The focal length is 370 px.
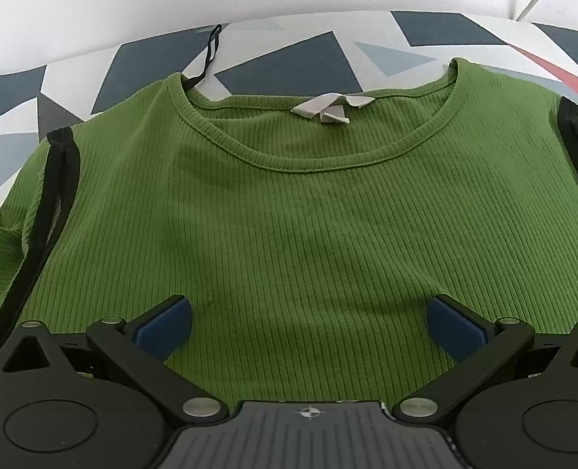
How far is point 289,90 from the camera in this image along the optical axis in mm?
238

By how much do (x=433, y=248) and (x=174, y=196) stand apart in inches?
4.80

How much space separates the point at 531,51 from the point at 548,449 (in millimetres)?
359

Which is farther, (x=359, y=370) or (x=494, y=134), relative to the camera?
(x=494, y=134)

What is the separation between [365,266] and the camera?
0.15 metres

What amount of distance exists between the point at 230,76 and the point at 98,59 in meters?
0.15

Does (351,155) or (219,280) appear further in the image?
(351,155)

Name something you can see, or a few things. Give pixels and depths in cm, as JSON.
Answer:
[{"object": "table cover", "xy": [288, 61], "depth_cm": 25.8}]

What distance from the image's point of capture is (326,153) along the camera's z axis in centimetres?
18.7

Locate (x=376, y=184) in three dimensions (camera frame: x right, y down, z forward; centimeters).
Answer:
(4.1, -2.3, 17.0)

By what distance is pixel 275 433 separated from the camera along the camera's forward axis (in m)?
0.06

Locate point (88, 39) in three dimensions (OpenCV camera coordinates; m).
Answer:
(-0.209, -0.195, 0.300)

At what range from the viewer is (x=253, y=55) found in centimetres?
26.6

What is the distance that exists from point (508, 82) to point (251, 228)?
19.1 centimetres

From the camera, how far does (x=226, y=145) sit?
0.18 m

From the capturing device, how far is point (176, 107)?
19.9 centimetres

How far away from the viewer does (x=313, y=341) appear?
0.14 metres

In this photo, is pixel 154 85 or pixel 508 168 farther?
pixel 154 85
